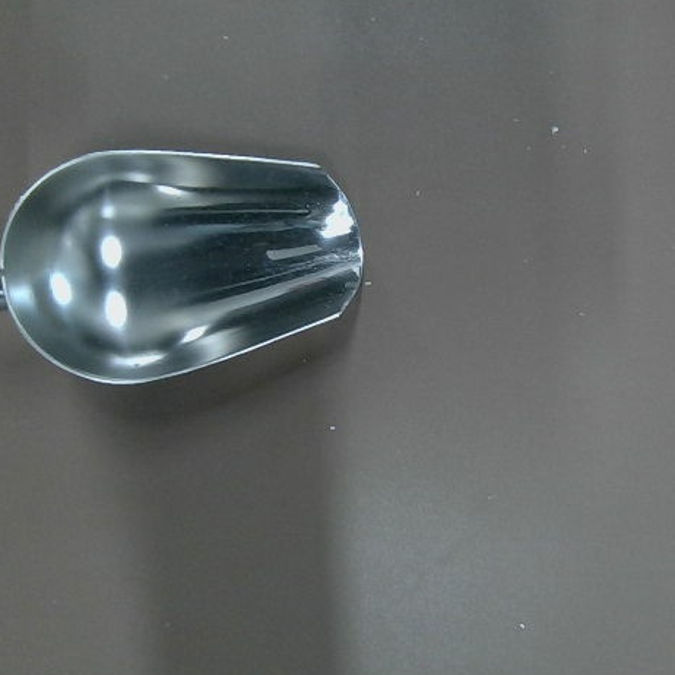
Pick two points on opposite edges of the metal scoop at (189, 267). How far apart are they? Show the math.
Physical span ≈ 15.0 cm
Edge pixels: (2, 267), (361, 267)
Span in the image = 361 - 2 = 359 px
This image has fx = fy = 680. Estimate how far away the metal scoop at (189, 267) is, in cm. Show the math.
Distance from the camera = focal length × physical span / span in the image = 680 × 15.0 / 359 = 28.4 cm
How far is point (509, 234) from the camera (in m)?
0.32
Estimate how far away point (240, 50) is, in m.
0.32
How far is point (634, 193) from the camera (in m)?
0.32
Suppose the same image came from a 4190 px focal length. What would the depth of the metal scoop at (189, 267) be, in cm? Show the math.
Distance from the camera = focal length × physical span / span in the image = 4190 × 15.0 / 359 = 175.1 cm
